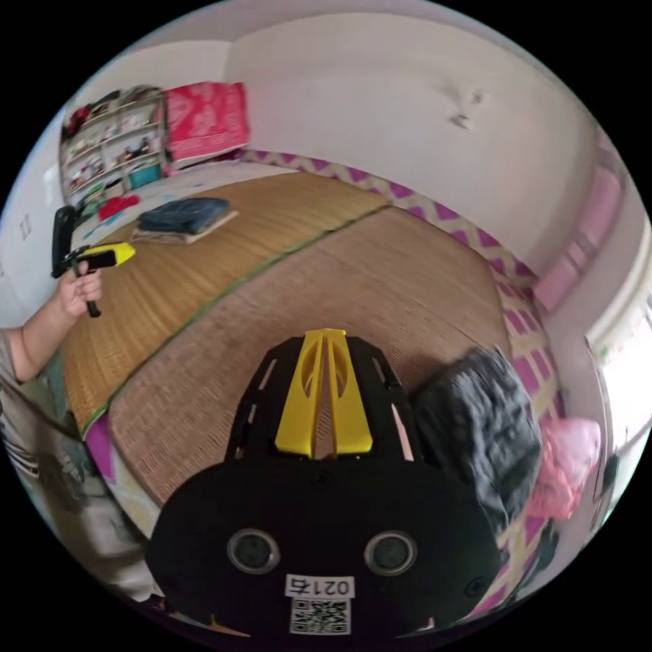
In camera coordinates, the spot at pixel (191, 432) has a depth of 24.7 cm.
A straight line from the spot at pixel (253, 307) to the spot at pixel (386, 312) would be 35.0 cm long.
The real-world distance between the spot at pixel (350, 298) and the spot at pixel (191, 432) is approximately 47.6 cm.
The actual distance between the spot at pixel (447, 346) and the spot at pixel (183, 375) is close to 65.3 cm.
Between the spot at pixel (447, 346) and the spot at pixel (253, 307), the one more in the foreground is the spot at pixel (253, 307).
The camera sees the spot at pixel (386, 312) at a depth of 52.3 cm.
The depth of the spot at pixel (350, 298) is 52.1 cm.
